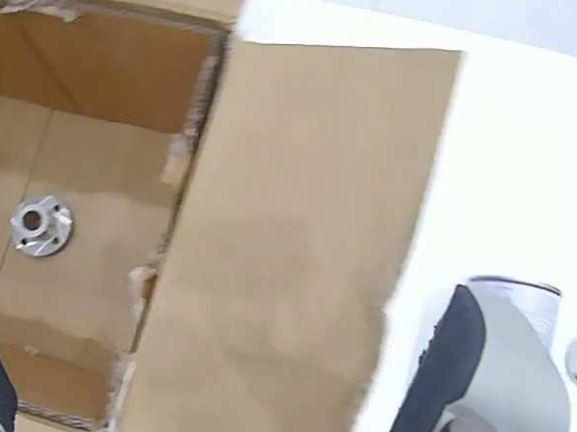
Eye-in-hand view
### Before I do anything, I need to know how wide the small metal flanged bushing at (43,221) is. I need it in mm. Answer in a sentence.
The small metal flanged bushing at (43,221) has a width of 56 mm.

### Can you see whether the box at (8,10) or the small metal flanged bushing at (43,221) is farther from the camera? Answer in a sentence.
Between the box at (8,10) and the small metal flanged bushing at (43,221), the more distant from the lens is the small metal flanged bushing.

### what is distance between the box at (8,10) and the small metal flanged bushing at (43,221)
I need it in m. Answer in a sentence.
Measured point to point, the box at (8,10) and the small metal flanged bushing at (43,221) are 0.18 m apart.

